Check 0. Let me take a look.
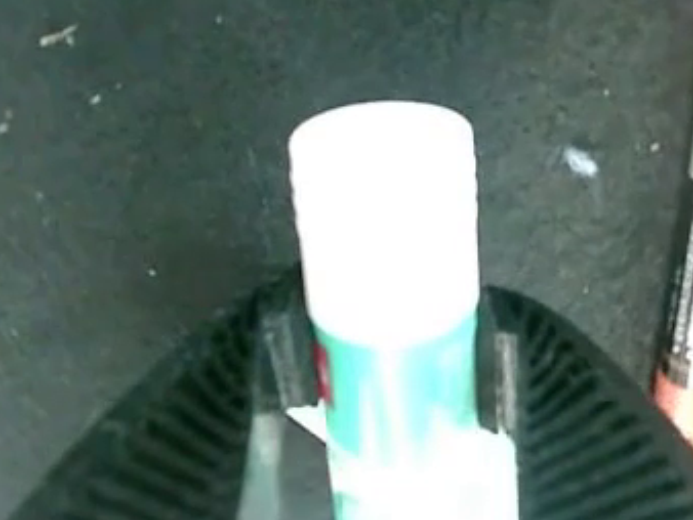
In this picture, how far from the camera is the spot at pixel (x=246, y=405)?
Approximately 11.1 cm

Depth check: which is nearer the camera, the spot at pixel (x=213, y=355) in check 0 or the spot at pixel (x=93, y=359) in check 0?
The spot at pixel (x=213, y=355) in check 0

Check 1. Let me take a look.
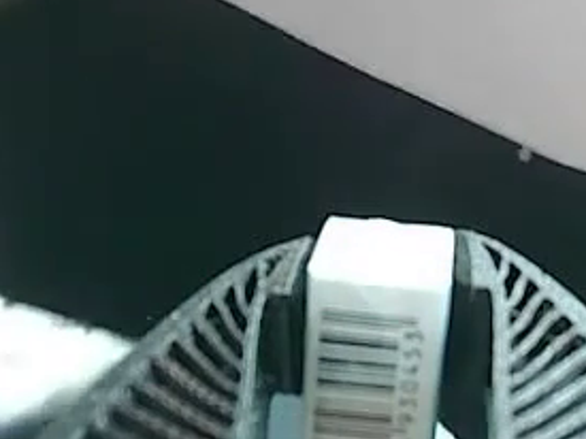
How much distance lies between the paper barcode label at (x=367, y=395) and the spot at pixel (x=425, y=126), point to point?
Approximately 41.2 cm

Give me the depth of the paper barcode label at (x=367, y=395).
Approximately 12.5 cm

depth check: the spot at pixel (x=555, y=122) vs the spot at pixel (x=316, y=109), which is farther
The spot at pixel (x=316, y=109)

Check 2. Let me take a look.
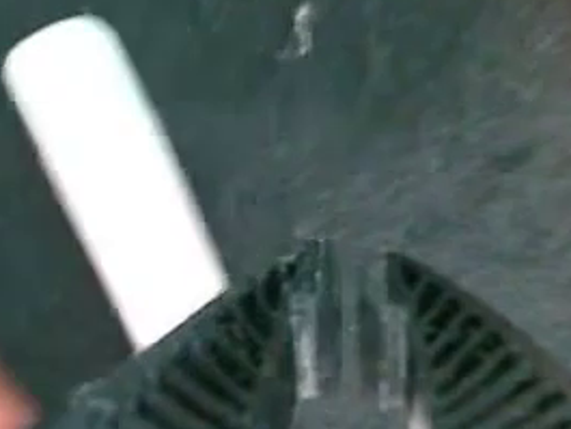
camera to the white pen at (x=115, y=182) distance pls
Approximately 15.7 cm

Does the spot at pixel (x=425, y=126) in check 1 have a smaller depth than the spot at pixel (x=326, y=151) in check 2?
No

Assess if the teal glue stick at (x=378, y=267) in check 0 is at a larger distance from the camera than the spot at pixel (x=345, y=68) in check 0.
No

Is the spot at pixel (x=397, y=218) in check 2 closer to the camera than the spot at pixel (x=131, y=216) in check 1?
Yes

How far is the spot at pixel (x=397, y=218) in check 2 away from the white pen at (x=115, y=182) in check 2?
Approximately 4.5 cm

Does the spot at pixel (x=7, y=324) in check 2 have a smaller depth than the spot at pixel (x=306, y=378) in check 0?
No

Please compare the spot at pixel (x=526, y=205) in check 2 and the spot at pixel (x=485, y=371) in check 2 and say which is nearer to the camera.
The spot at pixel (x=485, y=371) in check 2

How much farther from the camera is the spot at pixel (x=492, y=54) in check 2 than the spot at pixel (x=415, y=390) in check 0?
2.8 cm

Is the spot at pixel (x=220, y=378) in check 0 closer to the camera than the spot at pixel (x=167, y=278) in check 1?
Yes

